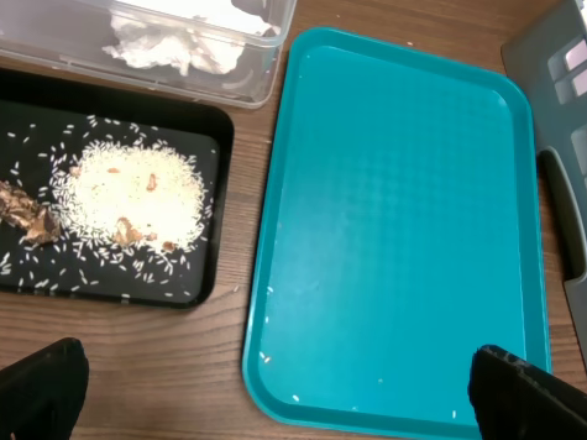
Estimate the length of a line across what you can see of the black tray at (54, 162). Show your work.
True span ≈ 18.3 cm
Endpoints: (42, 293), (63, 80)
Span in pixels = √((63 − 42)² + (293 − 80)²) = 214 px
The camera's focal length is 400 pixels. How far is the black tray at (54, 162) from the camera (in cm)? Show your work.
Distance = focal length × true span / span in pixels = 400 × 18.3 / 214 = 34.2 cm
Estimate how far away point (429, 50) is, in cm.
50.0
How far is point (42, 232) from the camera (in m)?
0.33
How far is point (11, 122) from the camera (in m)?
0.36
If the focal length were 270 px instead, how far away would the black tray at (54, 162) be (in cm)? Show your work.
Distance = focal length × true span / span in pixels = 270 × 18.3 / 214 = 23.1 cm
